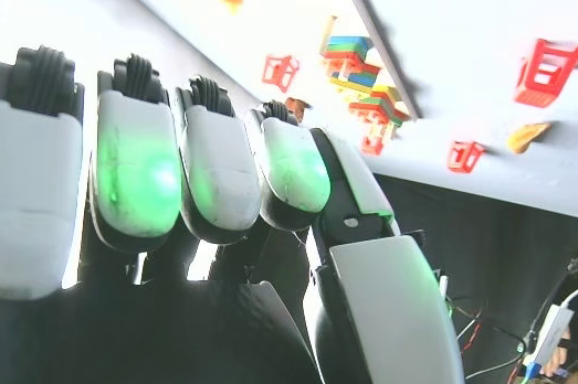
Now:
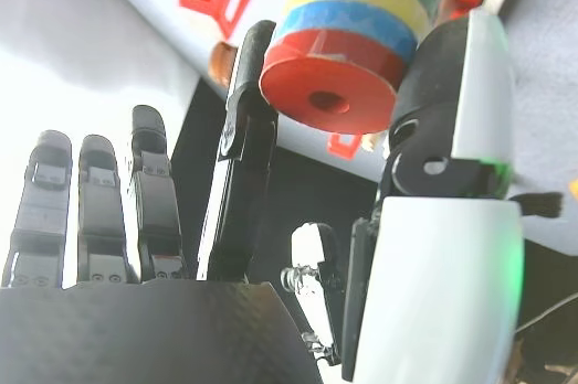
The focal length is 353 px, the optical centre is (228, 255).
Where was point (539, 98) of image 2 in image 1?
[442, 97]
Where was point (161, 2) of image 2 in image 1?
[254, 81]
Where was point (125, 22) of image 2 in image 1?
[236, 93]
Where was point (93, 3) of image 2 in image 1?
[221, 86]
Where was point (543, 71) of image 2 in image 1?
[429, 83]
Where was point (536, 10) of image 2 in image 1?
[403, 61]
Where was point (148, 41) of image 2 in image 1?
[247, 102]
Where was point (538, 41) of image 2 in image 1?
[415, 71]
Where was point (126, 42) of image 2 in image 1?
[236, 103]
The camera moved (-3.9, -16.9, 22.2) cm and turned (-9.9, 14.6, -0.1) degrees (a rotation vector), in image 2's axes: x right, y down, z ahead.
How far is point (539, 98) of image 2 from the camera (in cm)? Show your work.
Match in image 1: (442, 97)
Lens distortion: too large to triangulate
Depth by eye ≈ 20.5 cm
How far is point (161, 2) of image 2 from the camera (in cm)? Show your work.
Match in image 1: (254, 81)
Lens distortion: too large to triangulate
Depth by eye ≈ 27.2 cm
